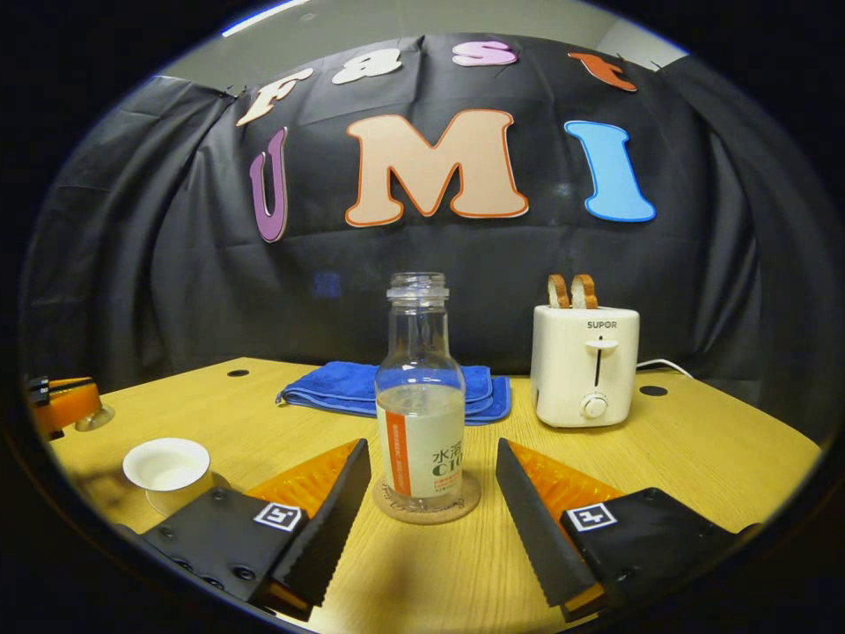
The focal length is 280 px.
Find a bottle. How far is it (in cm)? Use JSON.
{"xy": [421, 381], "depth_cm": 16.3}
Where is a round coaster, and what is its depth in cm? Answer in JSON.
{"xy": [400, 513], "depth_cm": 17.0}
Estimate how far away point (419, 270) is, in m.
0.549
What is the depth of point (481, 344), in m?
0.555
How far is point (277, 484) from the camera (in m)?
0.087
